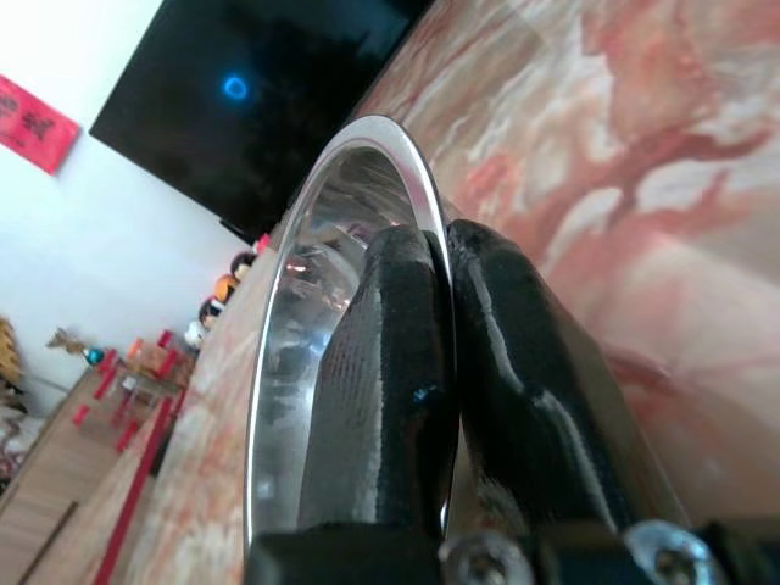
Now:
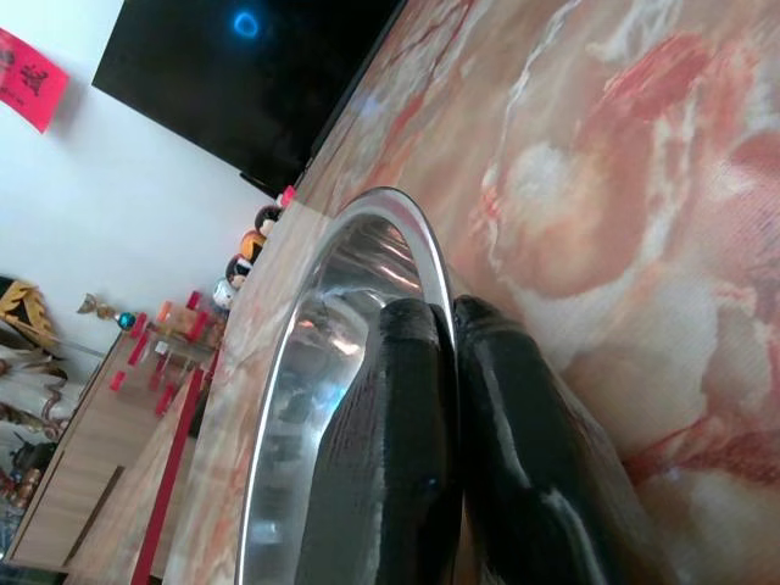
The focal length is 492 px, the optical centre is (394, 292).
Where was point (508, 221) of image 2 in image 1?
hidden
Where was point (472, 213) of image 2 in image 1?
hidden
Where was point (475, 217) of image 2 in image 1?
hidden
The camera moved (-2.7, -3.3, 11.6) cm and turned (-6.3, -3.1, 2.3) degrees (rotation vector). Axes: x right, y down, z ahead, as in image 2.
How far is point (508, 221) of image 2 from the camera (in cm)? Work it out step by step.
Same point in image 1: hidden, so can't triangulate
Estimated depth ≈ 19.8 cm
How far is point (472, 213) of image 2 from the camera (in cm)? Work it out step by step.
Same point in image 1: hidden, so can't triangulate
Estimated depth ≈ 22.5 cm
